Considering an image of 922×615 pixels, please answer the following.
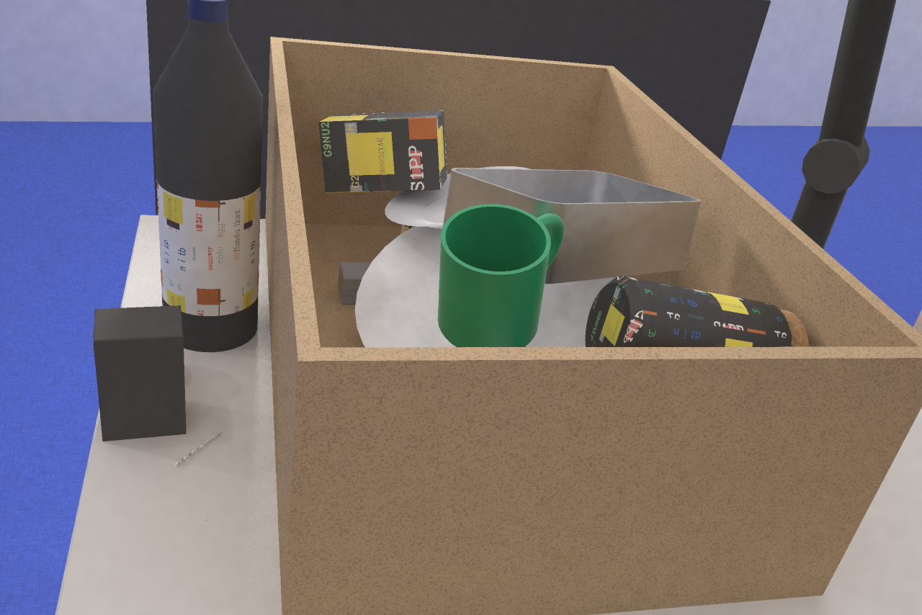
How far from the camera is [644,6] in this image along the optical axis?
51.58 inches

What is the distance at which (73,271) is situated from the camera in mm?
2473

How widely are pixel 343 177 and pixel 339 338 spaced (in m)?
0.180

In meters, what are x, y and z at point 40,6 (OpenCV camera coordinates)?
(-1.524, -1.091, 3.140)

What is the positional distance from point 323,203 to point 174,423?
1.350 feet

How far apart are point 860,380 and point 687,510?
0.136 m

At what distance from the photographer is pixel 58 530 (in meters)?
1.682

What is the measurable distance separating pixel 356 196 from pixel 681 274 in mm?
407

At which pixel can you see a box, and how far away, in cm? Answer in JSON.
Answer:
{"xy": [140, 371], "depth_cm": 66.1}

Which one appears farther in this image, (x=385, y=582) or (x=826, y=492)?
(x=826, y=492)

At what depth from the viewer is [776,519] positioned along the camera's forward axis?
59.3cm

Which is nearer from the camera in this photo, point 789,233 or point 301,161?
point 789,233

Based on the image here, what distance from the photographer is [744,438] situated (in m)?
0.543

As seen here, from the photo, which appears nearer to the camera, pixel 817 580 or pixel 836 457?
pixel 836 457

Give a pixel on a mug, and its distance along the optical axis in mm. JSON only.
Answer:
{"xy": [490, 294], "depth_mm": 567}

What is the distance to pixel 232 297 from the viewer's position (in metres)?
0.785

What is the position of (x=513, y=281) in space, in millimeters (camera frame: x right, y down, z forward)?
(34, -17, 561)

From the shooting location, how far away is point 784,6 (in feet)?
14.117

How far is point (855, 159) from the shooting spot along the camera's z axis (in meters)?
0.910
